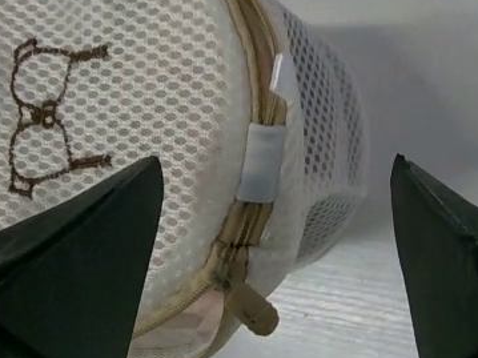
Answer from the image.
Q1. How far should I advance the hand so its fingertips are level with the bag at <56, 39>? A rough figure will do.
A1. Around 5 cm forward.

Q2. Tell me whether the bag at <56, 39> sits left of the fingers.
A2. Yes

